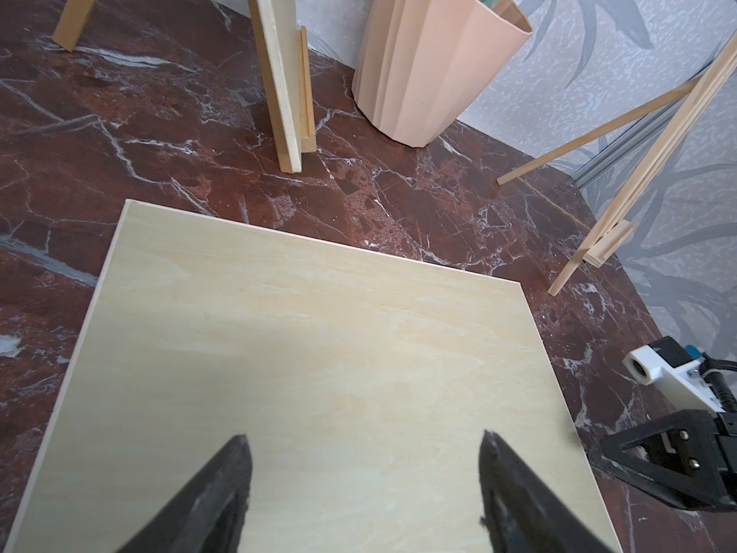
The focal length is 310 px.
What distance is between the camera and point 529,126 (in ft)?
2.307

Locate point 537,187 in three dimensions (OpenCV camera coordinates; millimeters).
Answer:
(354, -175, 653)

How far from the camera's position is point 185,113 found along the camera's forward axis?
308 mm

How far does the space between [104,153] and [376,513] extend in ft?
1.098

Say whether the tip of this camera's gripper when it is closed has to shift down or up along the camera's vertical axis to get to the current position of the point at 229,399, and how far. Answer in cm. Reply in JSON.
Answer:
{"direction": "down", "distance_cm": 2.7}

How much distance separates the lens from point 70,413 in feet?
0.551

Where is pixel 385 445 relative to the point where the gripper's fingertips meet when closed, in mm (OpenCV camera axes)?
(14, 72, 145)

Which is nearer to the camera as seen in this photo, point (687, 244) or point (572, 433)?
point (572, 433)

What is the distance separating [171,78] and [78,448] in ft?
1.073

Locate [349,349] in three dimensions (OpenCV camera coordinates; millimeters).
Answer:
(-17, 58, 265)

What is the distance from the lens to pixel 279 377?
0.746 ft

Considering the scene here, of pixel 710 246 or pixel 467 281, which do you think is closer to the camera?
pixel 467 281

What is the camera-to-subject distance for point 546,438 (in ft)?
1.061

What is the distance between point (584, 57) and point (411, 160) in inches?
17.06

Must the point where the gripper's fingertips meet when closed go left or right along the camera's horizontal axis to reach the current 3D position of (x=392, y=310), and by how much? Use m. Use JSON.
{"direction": "right", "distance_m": 0.025}

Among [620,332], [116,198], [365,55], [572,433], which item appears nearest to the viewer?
[116,198]

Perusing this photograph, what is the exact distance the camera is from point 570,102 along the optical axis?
668 millimetres

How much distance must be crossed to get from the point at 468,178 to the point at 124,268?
1.590 ft

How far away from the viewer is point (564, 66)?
1.979 ft

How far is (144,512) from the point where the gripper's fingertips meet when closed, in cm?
15.2

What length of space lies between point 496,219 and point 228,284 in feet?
1.392

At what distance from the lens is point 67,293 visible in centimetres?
19.5

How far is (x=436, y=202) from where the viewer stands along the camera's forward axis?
1.467ft

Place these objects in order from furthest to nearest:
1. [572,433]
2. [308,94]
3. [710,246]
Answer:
[710,246], [572,433], [308,94]

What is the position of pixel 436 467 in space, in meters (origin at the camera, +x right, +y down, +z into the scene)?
(0.055, 0.144, 0.252)

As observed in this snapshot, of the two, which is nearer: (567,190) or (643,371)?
(643,371)

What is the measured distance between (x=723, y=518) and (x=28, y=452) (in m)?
0.724
